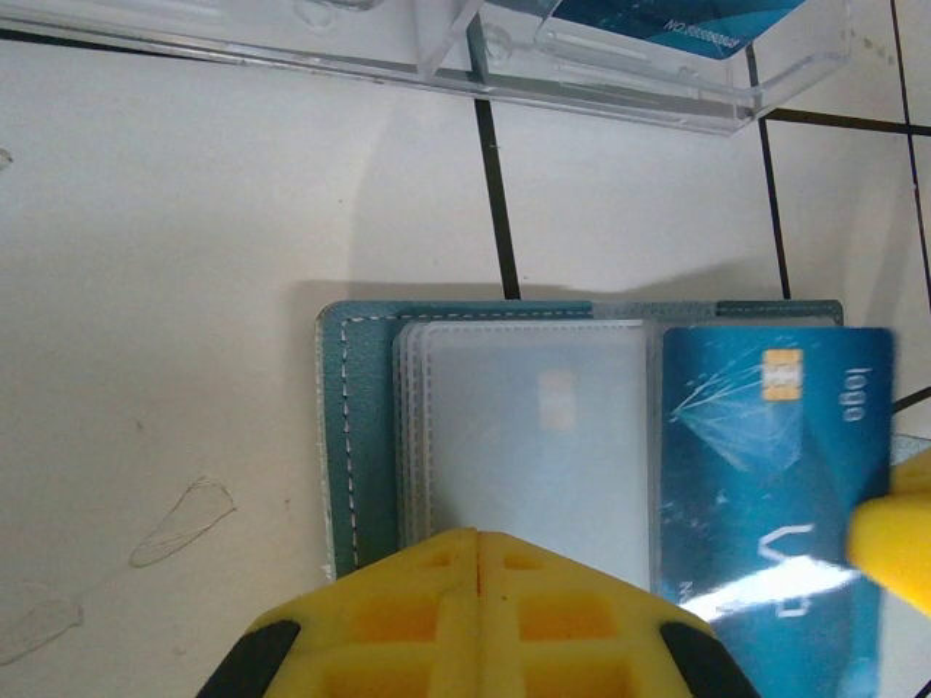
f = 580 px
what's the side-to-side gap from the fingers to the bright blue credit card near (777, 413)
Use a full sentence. Seen from the wrist camera, the bright blue credit card near (777, 413) is offset from the fingertips by 65 mm right.
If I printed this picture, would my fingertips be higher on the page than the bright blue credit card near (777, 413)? No.
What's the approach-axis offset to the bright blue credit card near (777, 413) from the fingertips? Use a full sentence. Along where the gripper points, the separation between its tips and the bright blue credit card near (777, 413) is 34 mm.
